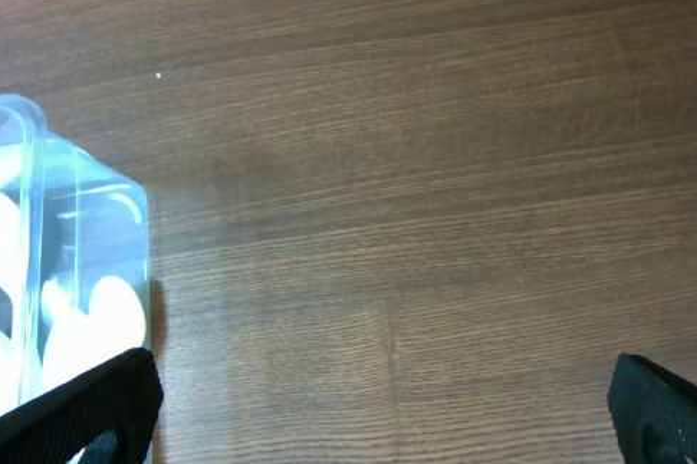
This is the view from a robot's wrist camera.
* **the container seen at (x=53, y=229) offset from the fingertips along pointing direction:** 0.188 m
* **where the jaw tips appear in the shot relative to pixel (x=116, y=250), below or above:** below
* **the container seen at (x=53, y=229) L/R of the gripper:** left
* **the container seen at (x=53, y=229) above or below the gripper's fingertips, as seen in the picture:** above
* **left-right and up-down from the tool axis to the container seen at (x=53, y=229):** left: 0.212 m, down: 0.066 m
